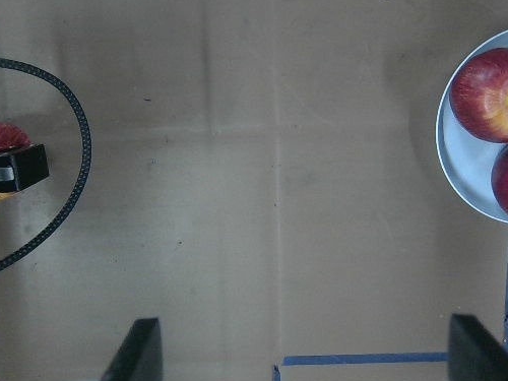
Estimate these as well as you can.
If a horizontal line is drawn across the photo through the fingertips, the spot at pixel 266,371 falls below it.
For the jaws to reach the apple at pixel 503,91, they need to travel 6.8 in right, 3.5 in up and 8.8 in forward.
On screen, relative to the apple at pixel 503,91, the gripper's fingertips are lower.
